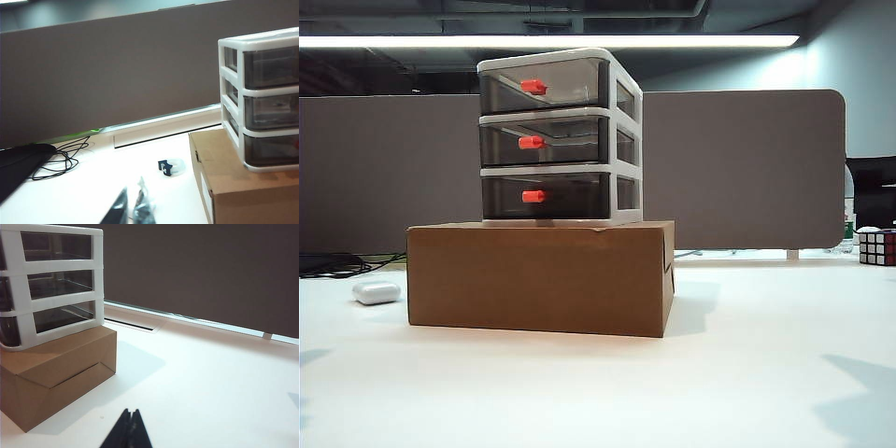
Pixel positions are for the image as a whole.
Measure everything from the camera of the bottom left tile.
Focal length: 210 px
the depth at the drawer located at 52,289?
The camera is 300 millimetres from the drawer located at 52,289.

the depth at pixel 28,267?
The camera is 260 millimetres from pixel 28,267.

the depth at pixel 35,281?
The camera is 277 millimetres from pixel 35,281.

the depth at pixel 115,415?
The camera is 314 millimetres from pixel 115,415.

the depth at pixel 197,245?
The camera is 591 millimetres from pixel 197,245.

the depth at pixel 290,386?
The camera is 422 millimetres from pixel 290,386.

